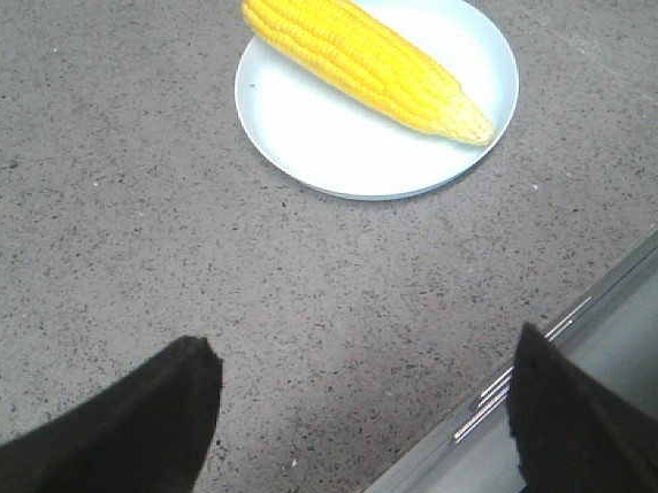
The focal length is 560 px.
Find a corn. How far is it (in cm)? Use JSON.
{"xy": [331, 37], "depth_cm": 33.9}
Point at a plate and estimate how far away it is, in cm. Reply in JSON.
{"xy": [331, 143], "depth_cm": 36.4}
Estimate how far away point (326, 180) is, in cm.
34.6
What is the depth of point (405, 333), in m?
0.308
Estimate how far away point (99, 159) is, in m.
0.370
